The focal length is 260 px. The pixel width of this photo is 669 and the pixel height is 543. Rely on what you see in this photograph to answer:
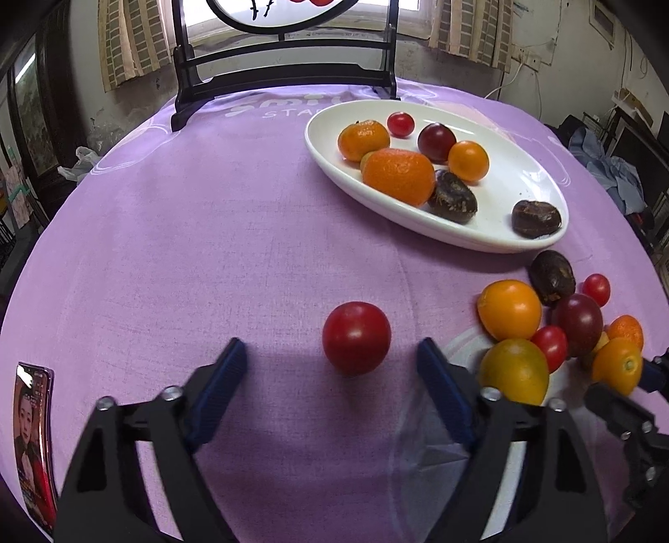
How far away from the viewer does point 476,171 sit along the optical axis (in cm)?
18.6

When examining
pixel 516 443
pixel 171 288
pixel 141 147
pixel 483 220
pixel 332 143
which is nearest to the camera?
pixel 516 443

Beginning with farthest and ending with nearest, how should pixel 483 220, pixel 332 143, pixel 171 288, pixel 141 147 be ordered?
pixel 141 147
pixel 332 143
pixel 483 220
pixel 171 288

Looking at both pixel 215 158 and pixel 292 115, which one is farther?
pixel 292 115

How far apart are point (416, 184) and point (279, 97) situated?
333 millimetres

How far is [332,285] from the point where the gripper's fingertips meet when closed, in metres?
0.03

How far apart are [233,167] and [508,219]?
24.7 centimetres

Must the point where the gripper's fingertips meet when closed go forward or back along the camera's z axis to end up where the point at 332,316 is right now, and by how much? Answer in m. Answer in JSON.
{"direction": "back", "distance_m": 0.020}

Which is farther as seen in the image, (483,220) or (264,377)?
(483,220)

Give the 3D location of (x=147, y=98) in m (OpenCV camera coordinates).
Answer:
(-0.817, -0.791, 0.718)

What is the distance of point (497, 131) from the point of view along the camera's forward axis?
0.29 meters

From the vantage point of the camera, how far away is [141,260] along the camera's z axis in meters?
0.15

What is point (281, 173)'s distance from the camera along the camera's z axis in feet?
0.67

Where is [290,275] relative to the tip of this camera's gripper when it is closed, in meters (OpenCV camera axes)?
(-0.023, -0.034, 0.016)

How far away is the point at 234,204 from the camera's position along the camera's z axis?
7.18 inches

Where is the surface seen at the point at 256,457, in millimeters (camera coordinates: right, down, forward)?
(-33, 81, 90)

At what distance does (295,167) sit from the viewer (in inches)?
8.30

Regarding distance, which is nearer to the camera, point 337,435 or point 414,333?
point 337,435

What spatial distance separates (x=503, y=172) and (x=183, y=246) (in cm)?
31.3

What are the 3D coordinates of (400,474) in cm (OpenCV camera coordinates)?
(3.1, 8.9, 8.6)

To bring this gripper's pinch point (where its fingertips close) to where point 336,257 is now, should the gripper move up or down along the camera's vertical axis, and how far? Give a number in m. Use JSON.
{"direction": "up", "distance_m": 0.045}

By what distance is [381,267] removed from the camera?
150mm

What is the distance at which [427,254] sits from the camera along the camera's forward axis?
0.16m

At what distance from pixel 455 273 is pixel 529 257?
0.08 metres

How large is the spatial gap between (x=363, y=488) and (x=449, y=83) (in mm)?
1220

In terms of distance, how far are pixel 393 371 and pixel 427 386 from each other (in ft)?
0.07

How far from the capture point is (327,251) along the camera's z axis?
0.16 m
